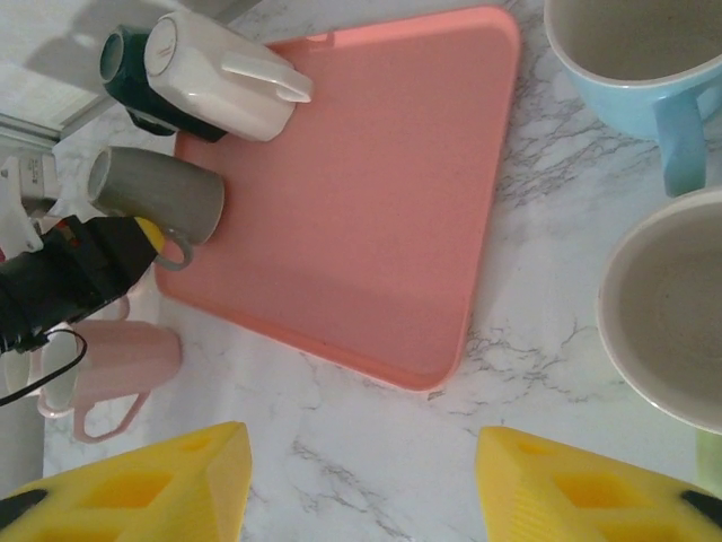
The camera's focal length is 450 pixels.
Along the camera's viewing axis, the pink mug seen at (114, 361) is 422 mm out.
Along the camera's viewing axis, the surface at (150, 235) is 377 mm out.
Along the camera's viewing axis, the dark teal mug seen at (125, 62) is 376 mm out.
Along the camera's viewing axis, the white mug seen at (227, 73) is 350 mm out.
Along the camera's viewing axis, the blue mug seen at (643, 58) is 250 mm out.
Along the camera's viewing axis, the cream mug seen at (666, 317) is 234 mm out.
